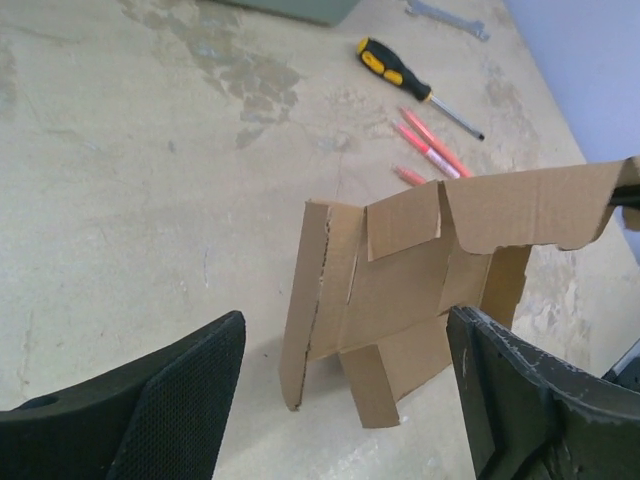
If the robot kept only the right half of the image, would the part of the box located at <430, 270> still be visible?
[1] no [2] yes
[2] yes
Is a leftward sweep from the image centre the one that risks meeting the box located at <430, 270>?
[1] yes [2] no
[2] no
